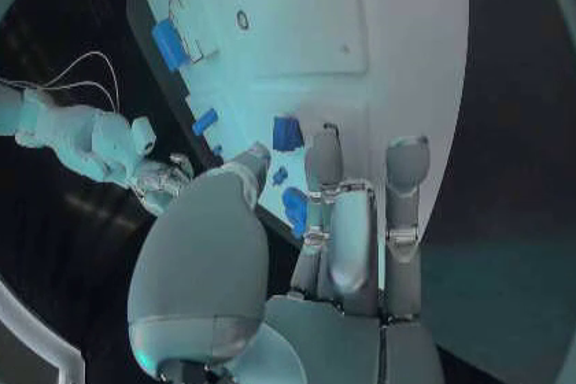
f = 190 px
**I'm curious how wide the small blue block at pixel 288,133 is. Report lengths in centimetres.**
2.4 centimetres.

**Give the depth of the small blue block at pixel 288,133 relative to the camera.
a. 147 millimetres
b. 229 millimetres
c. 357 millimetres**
a. 147 millimetres

